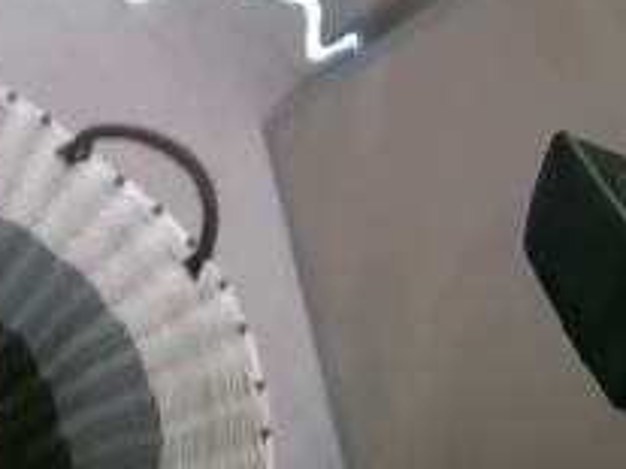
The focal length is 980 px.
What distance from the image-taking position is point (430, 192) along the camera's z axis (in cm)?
139.9

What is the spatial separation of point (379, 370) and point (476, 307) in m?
0.173

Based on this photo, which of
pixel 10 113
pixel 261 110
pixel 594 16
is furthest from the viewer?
pixel 261 110

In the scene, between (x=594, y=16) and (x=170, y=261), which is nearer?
(x=170, y=261)

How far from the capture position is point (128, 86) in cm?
148.0

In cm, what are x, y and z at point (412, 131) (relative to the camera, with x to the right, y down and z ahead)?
(13.2, -14.6, 143.4)

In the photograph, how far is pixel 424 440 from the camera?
1.347 meters

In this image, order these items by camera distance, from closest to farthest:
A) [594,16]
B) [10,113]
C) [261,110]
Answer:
1. [10,113]
2. [594,16]
3. [261,110]

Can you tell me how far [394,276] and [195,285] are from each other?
662 millimetres

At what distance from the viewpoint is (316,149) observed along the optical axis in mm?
1557

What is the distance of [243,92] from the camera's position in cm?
163.6

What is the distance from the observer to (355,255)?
1474 millimetres

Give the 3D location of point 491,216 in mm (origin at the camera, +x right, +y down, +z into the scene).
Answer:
(218, -25, 1331)

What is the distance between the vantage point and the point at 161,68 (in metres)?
1.541

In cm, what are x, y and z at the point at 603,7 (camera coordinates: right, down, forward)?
(33.8, -27.4, 126.4)

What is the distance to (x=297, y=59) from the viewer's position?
1.763 metres

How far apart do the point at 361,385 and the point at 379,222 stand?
0.760 feet

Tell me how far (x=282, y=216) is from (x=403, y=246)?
0.231 m

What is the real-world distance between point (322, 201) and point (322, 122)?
125 millimetres

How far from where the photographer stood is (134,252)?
2.653ft

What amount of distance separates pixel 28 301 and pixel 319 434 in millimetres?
605

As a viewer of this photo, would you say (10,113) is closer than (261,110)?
Yes

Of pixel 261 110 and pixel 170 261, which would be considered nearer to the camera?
pixel 170 261
